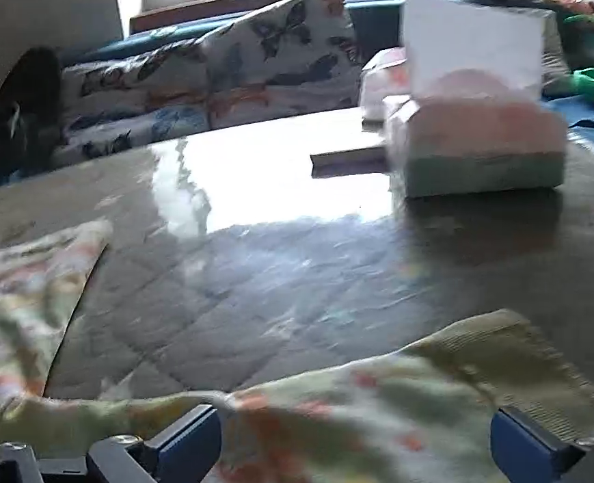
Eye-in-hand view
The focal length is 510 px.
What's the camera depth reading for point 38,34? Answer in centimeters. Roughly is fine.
189 centimeters
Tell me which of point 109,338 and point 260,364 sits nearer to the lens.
point 260,364
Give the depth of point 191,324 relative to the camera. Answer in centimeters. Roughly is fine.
26 centimeters
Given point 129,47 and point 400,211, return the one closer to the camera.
point 400,211
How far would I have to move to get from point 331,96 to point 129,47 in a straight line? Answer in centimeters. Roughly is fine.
85 centimeters
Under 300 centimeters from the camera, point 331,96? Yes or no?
yes
